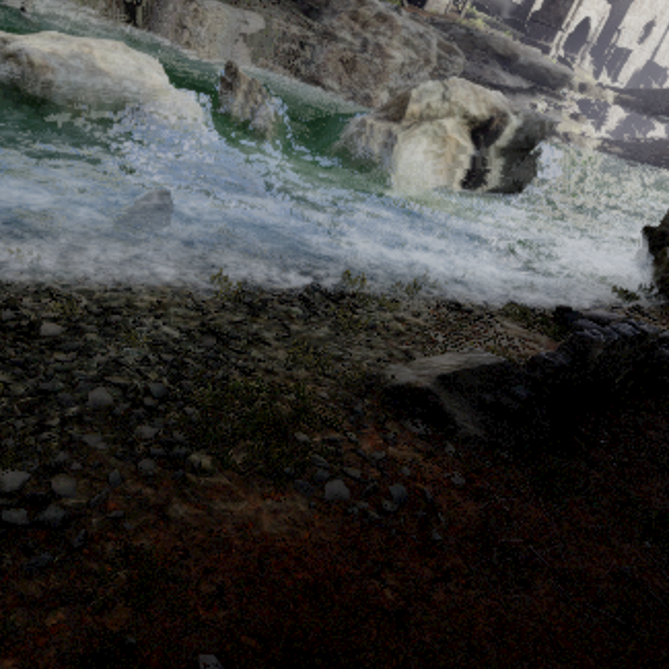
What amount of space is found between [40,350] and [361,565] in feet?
11.3

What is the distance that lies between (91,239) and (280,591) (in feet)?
22.8

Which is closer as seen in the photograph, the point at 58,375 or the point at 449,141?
the point at 58,375

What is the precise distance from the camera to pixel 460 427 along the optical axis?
20.8ft

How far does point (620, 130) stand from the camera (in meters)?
50.6

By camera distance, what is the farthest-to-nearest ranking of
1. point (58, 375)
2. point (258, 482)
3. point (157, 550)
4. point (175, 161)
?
point (175, 161) → point (58, 375) → point (258, 482) → point (157, 550)

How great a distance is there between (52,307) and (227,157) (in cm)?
1166

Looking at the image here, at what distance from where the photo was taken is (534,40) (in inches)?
2331

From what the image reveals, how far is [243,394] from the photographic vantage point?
5803 millimetres

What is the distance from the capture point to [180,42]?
26.7 m

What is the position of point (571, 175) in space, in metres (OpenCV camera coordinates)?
(9.30, -6.54, 27.60)

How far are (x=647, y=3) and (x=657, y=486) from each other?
2927 inches

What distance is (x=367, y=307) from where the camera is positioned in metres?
9.51

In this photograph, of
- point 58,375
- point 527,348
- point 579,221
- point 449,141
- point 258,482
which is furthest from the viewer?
point 579,221

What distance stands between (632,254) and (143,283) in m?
15.1

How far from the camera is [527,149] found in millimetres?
24242

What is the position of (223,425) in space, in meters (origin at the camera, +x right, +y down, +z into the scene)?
(-0.92, 0.70, 5.44)

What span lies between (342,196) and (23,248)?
11.6 meters

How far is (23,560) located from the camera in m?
3.63

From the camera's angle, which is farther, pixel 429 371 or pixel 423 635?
pixel 429 371

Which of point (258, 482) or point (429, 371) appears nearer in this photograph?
point (258, 482)

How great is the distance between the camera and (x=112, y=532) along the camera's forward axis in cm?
395

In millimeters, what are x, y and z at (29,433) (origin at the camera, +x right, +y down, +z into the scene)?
(-2234, 717, 4705)
